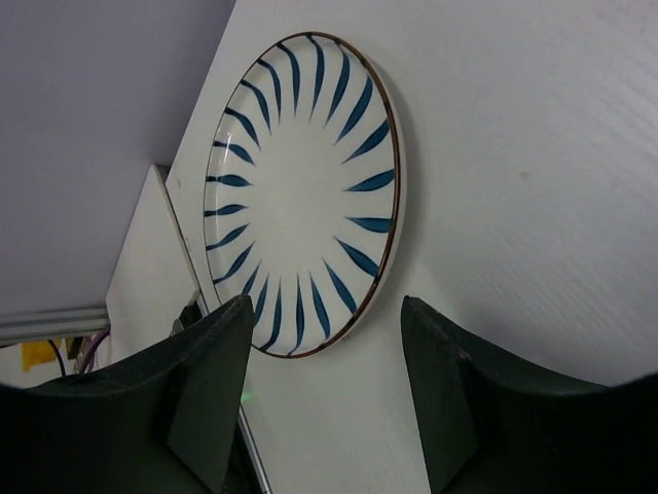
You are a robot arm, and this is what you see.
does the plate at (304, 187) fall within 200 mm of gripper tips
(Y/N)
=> Y
